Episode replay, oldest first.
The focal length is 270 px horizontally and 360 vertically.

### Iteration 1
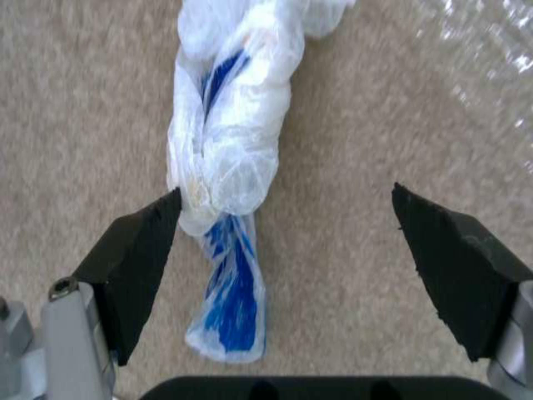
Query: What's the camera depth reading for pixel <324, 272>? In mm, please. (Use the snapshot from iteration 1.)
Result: 137 millimeters

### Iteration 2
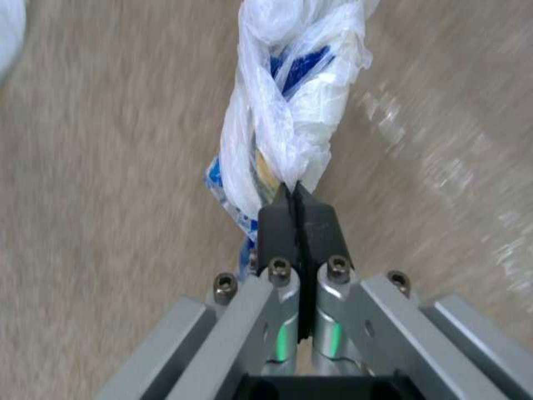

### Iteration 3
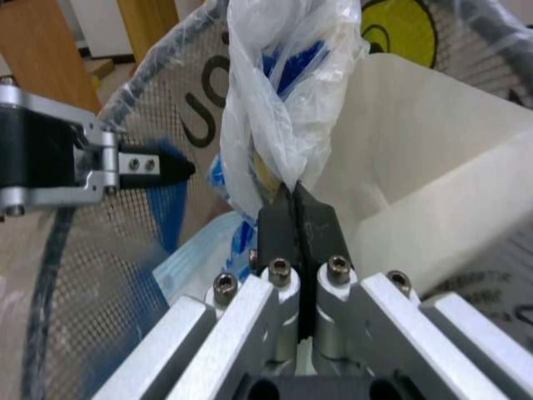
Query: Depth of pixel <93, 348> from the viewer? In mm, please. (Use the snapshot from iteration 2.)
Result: 214 millimeters
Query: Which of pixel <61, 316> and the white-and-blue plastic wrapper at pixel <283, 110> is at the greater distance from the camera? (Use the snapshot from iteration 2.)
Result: Pixel <61, 316>
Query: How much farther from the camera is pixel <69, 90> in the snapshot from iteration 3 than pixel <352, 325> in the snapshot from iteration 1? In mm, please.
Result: 1073 millimeters
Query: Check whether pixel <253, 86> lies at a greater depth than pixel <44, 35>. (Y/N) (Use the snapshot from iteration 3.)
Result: N
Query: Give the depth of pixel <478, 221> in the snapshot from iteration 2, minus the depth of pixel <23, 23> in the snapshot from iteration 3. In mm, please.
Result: -903 millimeters
